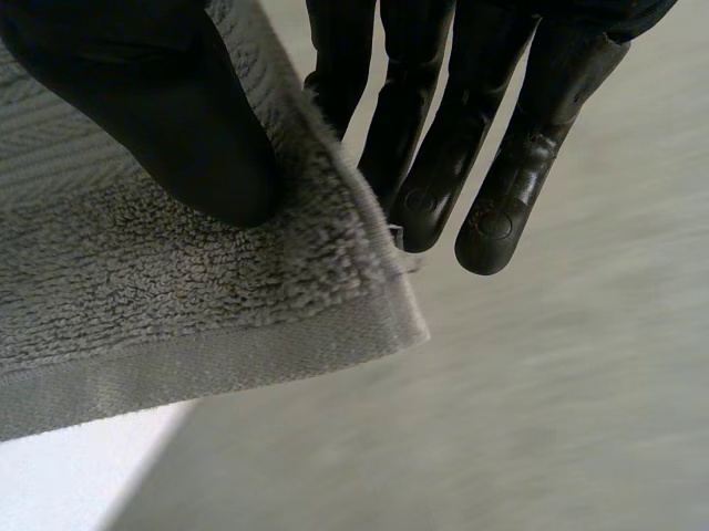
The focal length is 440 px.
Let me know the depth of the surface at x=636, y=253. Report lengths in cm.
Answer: 59.4 centimeters.
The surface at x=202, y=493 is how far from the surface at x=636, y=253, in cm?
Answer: 76.4 centimeters.
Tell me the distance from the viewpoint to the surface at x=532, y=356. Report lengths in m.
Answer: 0.635 meters.
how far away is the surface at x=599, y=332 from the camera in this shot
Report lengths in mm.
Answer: 623 millimeters.
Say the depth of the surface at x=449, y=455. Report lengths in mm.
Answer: 682 millimeters.
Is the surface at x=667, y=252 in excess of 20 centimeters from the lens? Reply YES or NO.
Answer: YES.
